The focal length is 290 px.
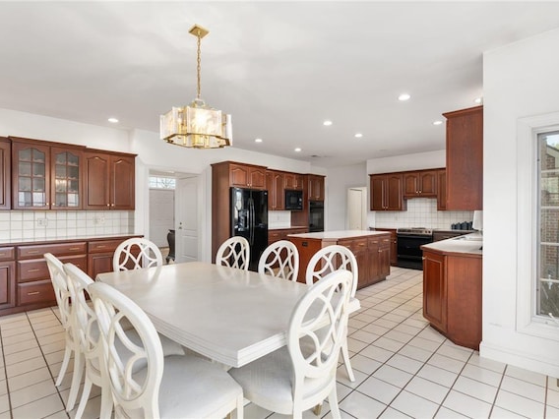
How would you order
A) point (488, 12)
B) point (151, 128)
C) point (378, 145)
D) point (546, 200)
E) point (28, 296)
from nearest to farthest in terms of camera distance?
1. point (488, 12)
2. point (546, 200)
3. point (28, 296)
4. point (151, 128)
5. point (378, 145)

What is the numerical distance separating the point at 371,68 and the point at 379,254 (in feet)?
10.7

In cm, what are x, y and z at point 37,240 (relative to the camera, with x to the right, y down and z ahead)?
(-327, 42, 399)

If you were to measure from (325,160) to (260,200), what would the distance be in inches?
104

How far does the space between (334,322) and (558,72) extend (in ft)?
8.22

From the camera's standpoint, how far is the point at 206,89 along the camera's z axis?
127 inches

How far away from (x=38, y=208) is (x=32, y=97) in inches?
54.7

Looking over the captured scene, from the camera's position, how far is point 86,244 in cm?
406

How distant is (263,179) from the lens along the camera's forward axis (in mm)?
6206

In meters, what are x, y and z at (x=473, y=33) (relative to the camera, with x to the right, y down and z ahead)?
(1.47, -1.33, 2.20)

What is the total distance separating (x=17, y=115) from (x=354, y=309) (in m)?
4.92

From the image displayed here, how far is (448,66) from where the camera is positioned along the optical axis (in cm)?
270

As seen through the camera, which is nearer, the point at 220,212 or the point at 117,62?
the point at 117,62

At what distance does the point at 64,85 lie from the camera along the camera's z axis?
3.12m

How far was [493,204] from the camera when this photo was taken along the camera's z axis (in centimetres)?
244

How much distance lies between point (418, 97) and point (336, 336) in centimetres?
310

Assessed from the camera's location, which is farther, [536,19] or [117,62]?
[117,62]

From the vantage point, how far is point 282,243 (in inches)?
110

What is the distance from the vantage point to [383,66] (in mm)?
2697

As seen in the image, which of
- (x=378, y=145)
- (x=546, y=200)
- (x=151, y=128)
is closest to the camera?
(x=546, y=200)

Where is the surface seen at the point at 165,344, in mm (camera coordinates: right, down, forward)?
(-705, 840, 1824)

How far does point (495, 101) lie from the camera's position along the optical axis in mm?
2437

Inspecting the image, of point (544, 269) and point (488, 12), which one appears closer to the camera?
point (488, 12)
